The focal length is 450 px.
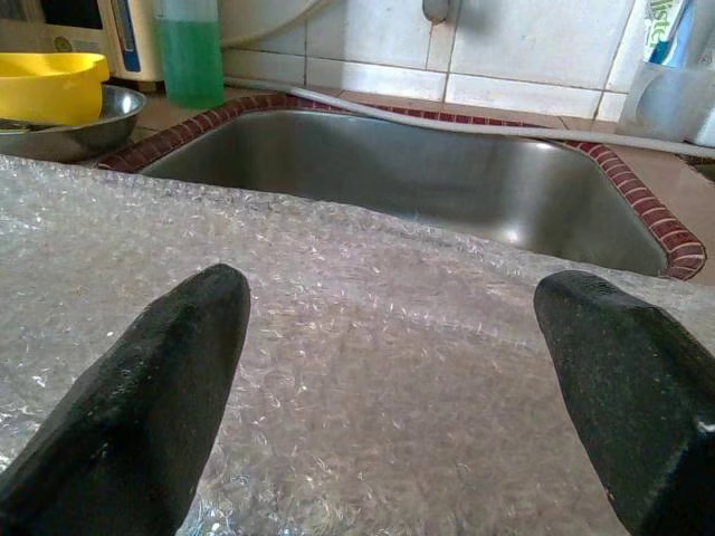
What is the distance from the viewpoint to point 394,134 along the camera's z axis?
1.776 ft

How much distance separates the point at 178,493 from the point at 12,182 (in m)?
0.263

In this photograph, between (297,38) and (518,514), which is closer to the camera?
(518,514)

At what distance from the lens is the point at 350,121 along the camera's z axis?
54.4cm

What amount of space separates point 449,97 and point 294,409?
1.803ft

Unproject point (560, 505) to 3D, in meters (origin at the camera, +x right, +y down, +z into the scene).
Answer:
(0.053, 0.063, 0.116)

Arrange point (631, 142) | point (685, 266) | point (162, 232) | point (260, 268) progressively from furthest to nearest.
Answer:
point (631, 142), point (685, 266), point (162, 232), point (260, 268)

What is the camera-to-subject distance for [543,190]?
0.516 meters

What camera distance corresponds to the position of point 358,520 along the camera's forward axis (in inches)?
4.37

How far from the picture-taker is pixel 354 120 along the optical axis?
1.780ft

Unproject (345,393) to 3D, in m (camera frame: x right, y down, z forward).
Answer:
(-0.004, 0.040, 0.138)

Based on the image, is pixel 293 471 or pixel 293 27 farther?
pixel 293 27

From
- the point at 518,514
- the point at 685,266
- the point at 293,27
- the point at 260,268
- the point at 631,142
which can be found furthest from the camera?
the point at 293,27

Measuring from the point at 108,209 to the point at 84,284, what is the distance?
6.8 cm

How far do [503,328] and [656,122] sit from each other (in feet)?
1.404

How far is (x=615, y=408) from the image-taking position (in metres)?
0.074

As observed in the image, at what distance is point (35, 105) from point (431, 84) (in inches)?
17.56

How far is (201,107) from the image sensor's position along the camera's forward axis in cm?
47.9

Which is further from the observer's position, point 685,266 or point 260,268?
point 685,266

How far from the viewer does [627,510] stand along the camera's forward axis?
7.0 centimetres

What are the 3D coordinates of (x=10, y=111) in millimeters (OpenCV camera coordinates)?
(-231, -101, 299)

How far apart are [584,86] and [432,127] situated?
208mm

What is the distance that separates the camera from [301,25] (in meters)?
0.585
